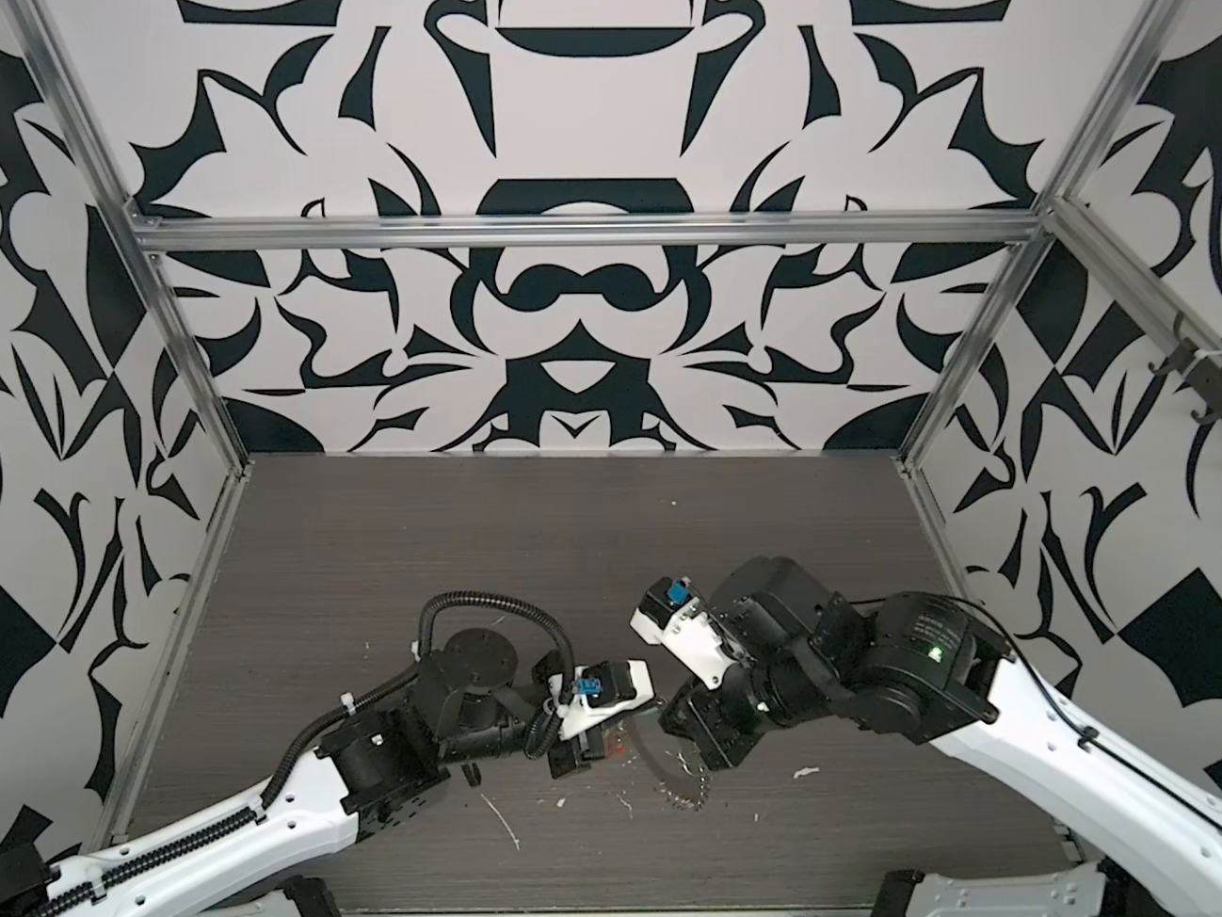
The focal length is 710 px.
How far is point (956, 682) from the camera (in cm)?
41.6
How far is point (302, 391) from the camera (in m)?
1.166
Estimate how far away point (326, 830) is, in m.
0.485
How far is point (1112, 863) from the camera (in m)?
0.500
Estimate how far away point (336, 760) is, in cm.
51.9
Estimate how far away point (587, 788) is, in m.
0.875
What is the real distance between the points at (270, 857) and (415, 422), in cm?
84.2
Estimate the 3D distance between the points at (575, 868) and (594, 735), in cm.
31.9
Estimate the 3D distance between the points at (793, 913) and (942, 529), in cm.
71.3
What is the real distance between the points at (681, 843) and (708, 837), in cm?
3.3
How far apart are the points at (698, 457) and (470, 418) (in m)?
0.404
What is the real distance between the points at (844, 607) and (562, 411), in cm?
78.4
